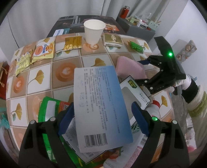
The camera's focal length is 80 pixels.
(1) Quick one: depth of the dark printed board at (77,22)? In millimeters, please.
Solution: 460 mm.
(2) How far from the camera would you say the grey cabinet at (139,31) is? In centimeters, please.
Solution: 76.0 cm.
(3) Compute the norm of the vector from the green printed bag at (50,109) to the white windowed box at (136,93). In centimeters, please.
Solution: 17.8 cm.
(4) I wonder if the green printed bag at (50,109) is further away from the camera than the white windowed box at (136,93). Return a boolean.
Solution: False
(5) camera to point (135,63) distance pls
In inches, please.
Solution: 9.4 in.
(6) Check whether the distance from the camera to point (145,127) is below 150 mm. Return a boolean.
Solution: True
